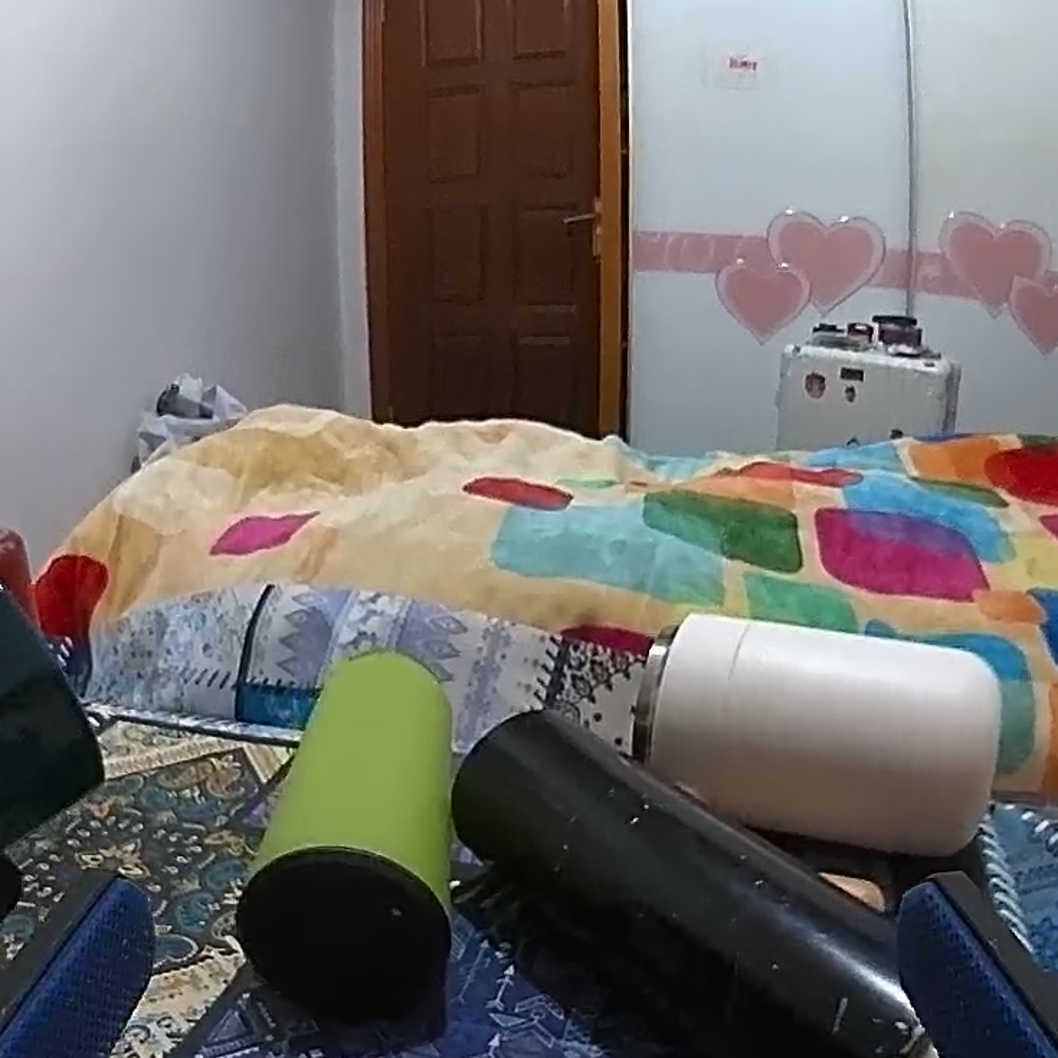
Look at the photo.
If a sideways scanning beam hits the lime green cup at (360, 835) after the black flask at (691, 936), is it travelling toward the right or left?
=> Left
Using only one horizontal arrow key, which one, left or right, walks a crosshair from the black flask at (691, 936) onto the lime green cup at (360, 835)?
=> Left
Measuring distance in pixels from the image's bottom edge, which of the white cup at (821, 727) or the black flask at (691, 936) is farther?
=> The white cup
